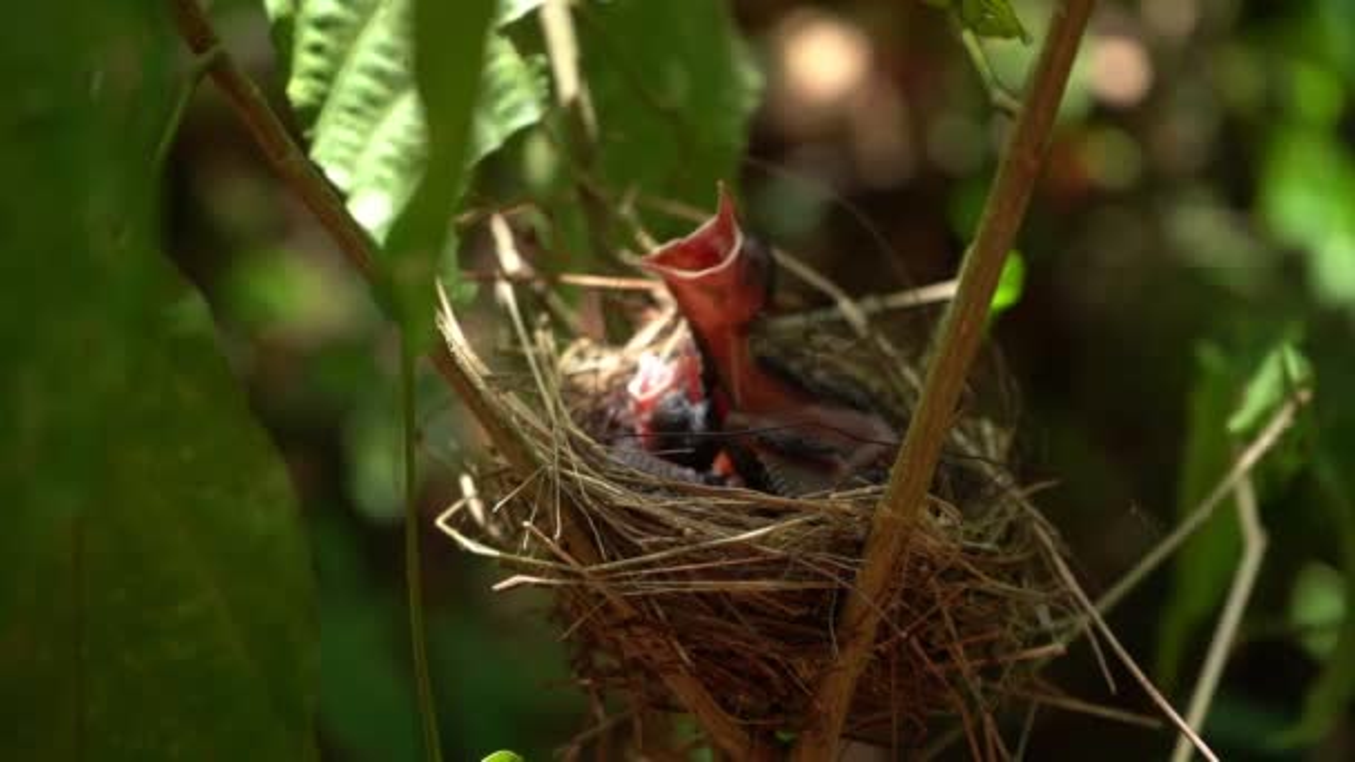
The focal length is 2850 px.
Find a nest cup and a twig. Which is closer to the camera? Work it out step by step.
Nest cup: pixel (756, 562), depth ≈ 43.5 cm
Twig: pixel (1206, 504), depth ≈ 49.9 cm
Depths: 43.5 < 49.9
Closer to the camera: nest cup
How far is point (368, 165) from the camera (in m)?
0.393
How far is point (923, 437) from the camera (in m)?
0.379
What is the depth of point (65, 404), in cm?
32.0
